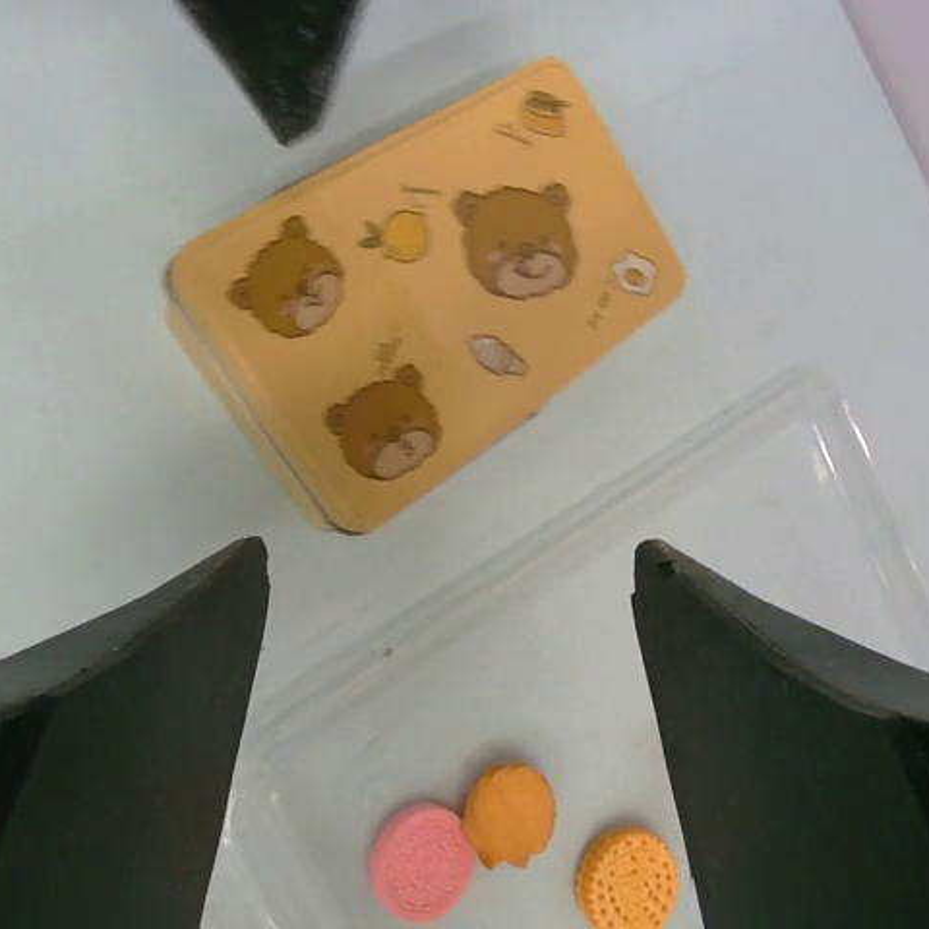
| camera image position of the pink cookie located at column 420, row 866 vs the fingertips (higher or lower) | lower |
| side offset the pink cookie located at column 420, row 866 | 1.2cm to the left |
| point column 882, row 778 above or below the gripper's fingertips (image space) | below |
